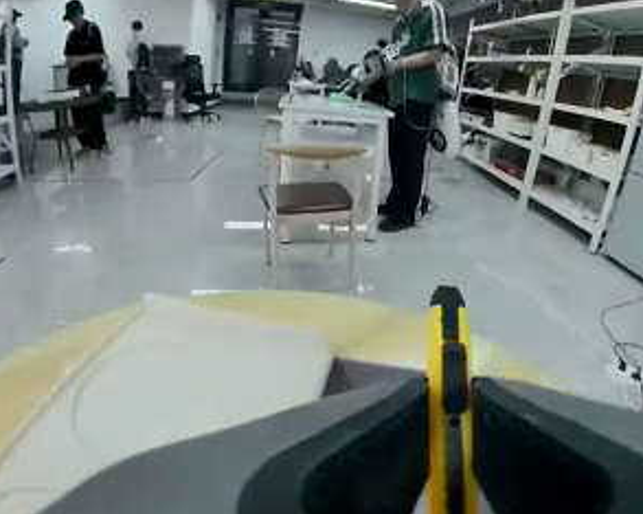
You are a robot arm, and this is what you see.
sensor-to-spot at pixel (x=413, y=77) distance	1.7 m
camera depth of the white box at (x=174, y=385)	0.2 m
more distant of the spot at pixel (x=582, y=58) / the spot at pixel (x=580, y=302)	The spot at pixel (x=582, y=58)
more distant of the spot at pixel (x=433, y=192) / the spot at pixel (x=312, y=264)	The spot at pixel (x=433, y=192)
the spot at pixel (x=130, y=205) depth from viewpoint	2.5 m
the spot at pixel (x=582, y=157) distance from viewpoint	2.0 m
